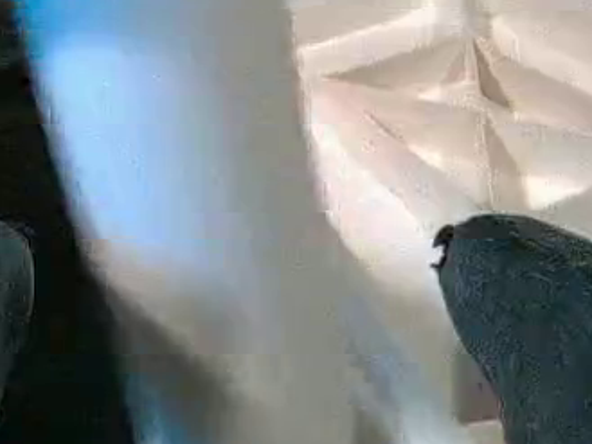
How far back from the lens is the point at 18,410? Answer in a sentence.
The depth is 27.0 cm.
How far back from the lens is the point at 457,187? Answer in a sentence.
The depth is 34.2 cm.
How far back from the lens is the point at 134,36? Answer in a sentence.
The depth is 8.6 cm.
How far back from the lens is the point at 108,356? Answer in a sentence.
The depth is 28.7 cm.
